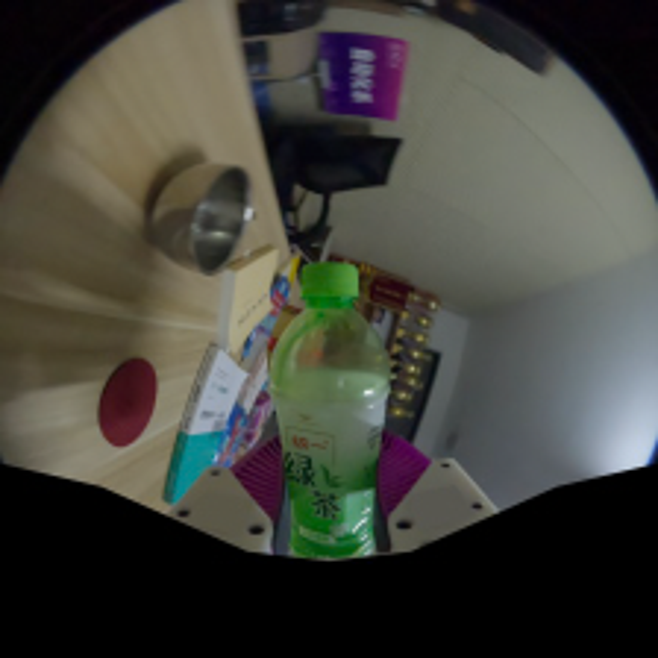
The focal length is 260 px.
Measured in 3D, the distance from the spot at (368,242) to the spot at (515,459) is 2.8 metres.
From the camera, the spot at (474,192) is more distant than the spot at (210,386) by 1.0 metres.
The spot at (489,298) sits 2.7 metres from the camera.
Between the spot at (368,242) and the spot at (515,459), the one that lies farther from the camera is the spot at (368,242).
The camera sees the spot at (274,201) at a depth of 0.4 metres.
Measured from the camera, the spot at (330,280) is 0.1 metres away.
